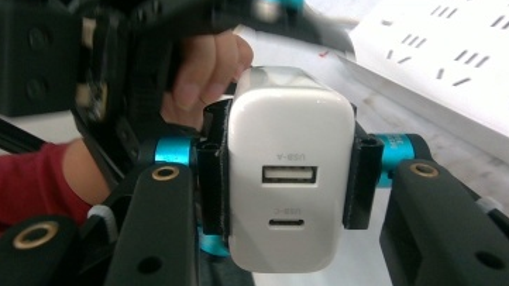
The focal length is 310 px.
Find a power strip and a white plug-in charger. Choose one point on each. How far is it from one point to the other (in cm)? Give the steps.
Power strip: pixel (453, 37), depth ≈ 17.9 cm
White plug-in charger: pixel (291, 127), depth ≈ 8.2 cm
Difference across the image ≈ 12.2 cm
Depth difference = 17.9 − 8.2 = 9.7 cm
Straight-line distance = √(difference across the image² + depth difference²) = √(12.2² + 9.7²) = 15.6 cm
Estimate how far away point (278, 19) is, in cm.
9.0
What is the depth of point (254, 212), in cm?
9.0
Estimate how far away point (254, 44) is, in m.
0.438
